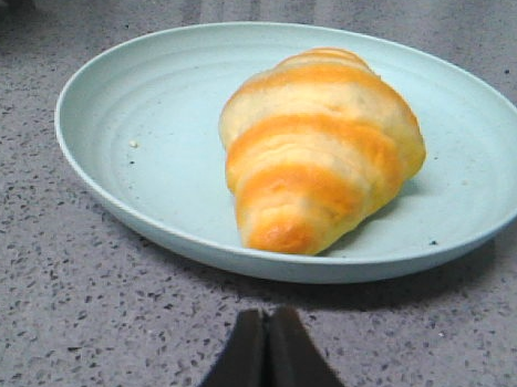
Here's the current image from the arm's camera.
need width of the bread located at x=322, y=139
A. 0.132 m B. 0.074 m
B
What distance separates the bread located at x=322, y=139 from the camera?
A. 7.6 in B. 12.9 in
A
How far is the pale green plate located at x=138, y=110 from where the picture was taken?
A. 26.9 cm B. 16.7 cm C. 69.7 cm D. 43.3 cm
A
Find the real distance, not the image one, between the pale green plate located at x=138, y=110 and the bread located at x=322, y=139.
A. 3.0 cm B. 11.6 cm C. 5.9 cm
B
